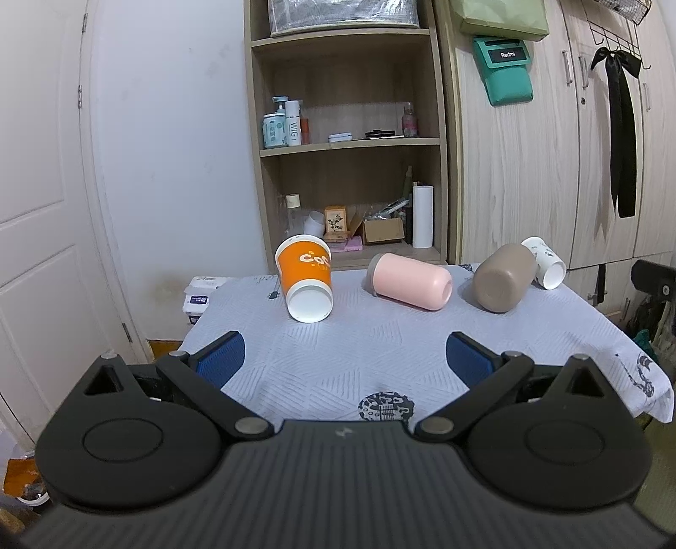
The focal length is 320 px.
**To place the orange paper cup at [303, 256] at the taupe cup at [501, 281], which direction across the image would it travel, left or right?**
Right.

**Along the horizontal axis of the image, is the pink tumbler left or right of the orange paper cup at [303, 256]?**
Right.

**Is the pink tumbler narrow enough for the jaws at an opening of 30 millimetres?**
No.

